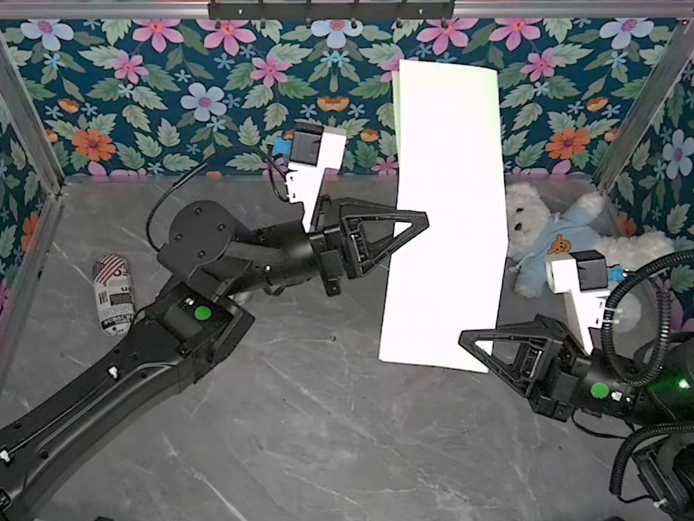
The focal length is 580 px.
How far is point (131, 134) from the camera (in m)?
1.18
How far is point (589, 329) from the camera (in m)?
0.53
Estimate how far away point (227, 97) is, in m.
1.11
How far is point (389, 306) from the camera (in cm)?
55.1
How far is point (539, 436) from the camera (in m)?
0.89
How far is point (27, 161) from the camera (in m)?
1.18
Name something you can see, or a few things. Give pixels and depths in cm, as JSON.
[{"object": "black hook rail", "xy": [261, 10], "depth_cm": 94.1}]
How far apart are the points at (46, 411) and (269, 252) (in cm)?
21.6
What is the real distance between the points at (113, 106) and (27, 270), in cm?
36.9
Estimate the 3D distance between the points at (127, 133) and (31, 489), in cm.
85.7
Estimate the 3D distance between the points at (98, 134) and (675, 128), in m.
1.10
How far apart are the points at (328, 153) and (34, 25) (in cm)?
74.6
